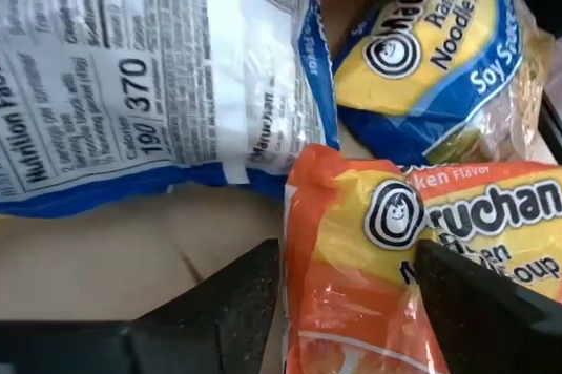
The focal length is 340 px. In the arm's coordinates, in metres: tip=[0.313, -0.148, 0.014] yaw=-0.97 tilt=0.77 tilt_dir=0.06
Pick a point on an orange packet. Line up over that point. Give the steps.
Orange packet: at (359, 289)
Where the gripper would land: (346, 251)
Error right in the image: about 0.001 m
Error up in the image: about -0.013 m
Image right, in the arm's axes = (cos(yaw), sin(yaw)) = (cos(-0.97), sin(-0.97)) = (0.565, -0.825)
Image up, in the arm's axes = (-sin(yaw), cos(yaw)) = (0.825, 0.565)
Move = error right * image right + error up * image up = 0.001 * (0.565, -0.825) + (-0.013) * (0.825, 0.565) = (-0.010, -0.008) m
Target = tip + move = (0.313, -0.148) + (-0.010, -0.008) = (0.303, -0.156) m
Length of the move = sqrt((-0.010)^2 + (-0.008)^2) = 0.013 m
Lined up already (within 0.02 m)? 0.013 < 0.02, so yes
